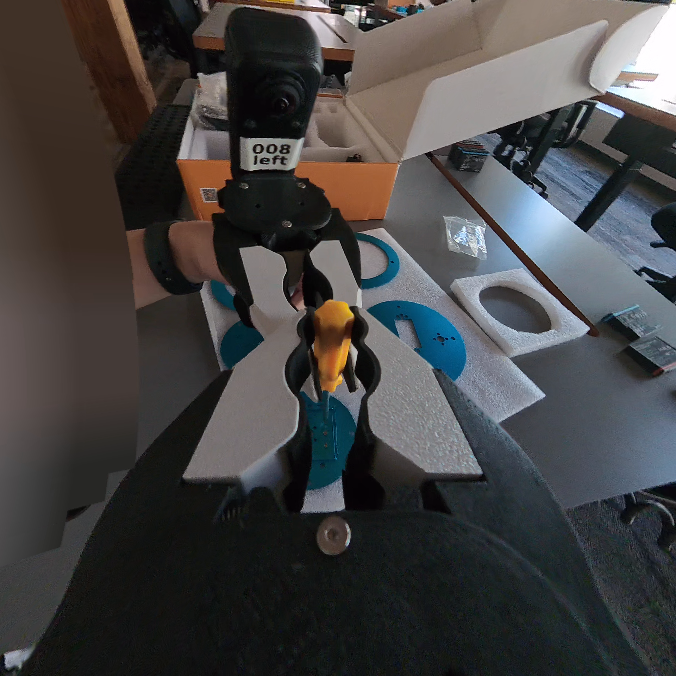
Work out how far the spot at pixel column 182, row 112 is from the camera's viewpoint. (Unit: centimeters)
About 61.5 cm from the camera.
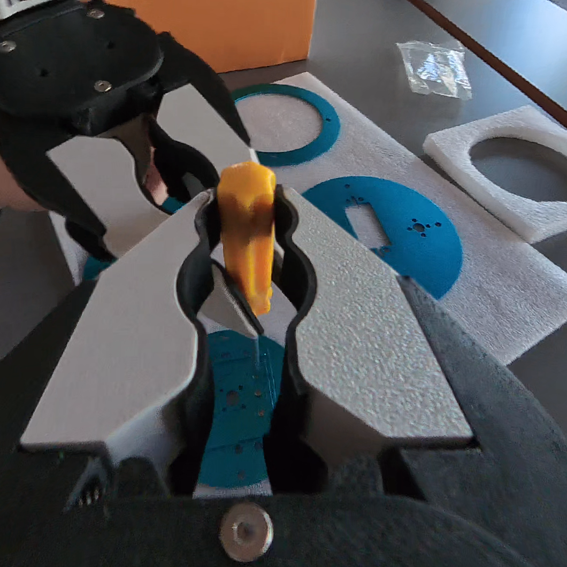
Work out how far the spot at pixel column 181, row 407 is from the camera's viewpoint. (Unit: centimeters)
About 7.2 cm from the camera.
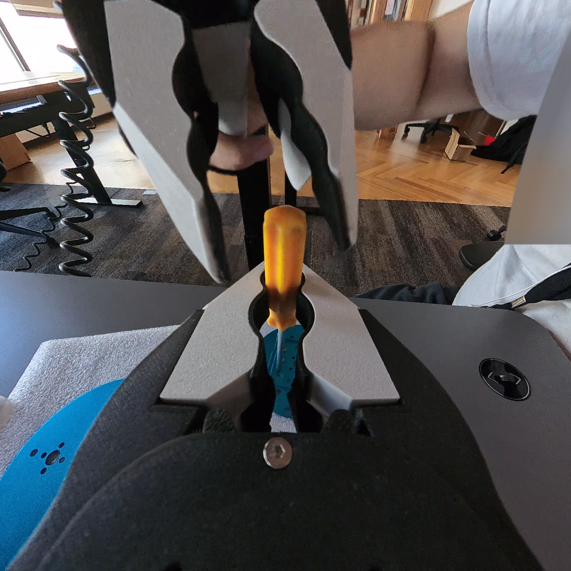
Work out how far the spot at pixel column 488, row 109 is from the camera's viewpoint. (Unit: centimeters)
About 24.7 cm from the camera.
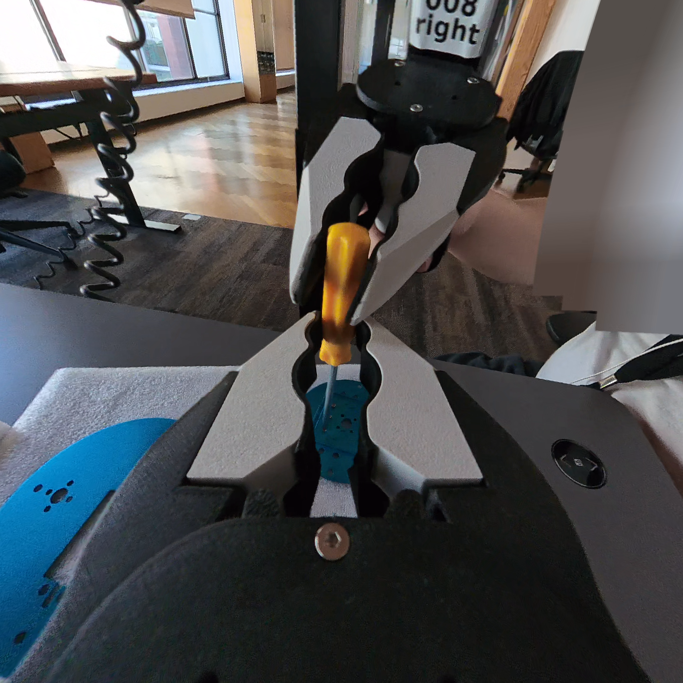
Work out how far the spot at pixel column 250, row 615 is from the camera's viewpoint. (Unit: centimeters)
About 4.2 cm from the camera.
